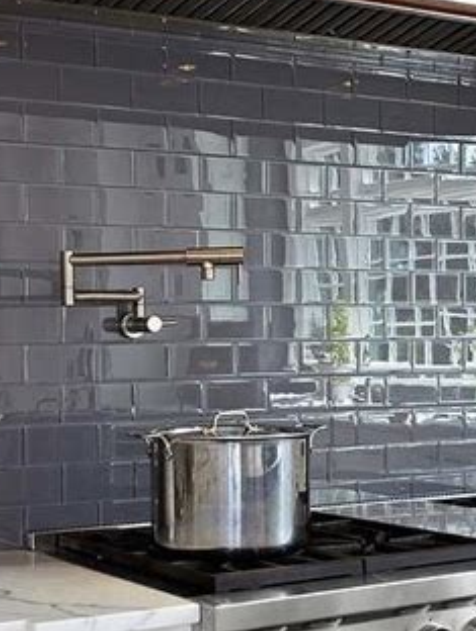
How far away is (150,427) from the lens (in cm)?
295

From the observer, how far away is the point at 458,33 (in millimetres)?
3047

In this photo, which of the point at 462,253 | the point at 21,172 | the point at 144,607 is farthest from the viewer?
the point at 462,253

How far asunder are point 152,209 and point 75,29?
386 mm

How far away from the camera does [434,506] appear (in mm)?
3167

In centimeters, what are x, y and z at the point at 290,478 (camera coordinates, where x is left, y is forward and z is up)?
(-9, 251, -28)

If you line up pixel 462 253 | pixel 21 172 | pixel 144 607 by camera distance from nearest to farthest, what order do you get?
pixel 144 607 < pixel 21 172 < pixel 462 253

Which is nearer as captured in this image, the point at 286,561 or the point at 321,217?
the point at 286,561

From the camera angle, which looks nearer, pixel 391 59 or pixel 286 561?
pixel 286 561

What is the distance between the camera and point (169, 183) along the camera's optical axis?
2968mm

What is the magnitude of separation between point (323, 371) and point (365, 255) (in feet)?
0.92

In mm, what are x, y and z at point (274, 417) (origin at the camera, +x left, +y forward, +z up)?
(-78, 3102, -217)

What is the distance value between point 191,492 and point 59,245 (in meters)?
0.63

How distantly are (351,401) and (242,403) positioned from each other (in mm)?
286

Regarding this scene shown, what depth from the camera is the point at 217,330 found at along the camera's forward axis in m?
3.03

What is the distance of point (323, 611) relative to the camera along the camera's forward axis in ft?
7.60

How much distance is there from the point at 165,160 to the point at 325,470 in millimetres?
761

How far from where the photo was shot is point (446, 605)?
2478 millimetres

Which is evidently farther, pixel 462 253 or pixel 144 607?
pixel 462 253

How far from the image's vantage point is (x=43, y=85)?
2.83 metres

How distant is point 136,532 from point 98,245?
57 centimetres

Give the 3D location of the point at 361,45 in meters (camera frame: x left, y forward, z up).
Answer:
(-0.27, 3.22, 0.60)

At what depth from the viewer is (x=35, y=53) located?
9.25ft
